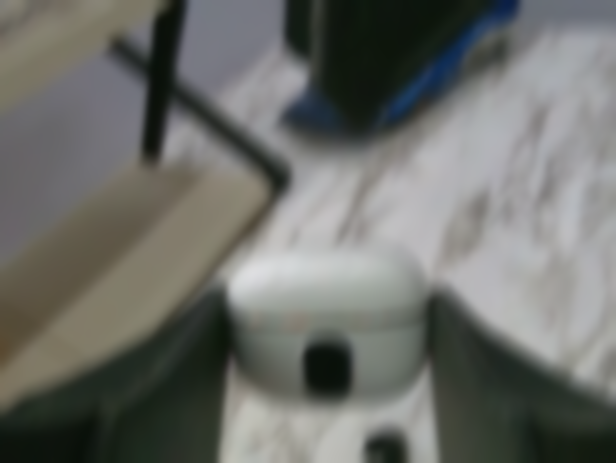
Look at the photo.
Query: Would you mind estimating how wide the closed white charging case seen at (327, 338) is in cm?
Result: 4.9
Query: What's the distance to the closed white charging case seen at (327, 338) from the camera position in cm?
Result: 12.9
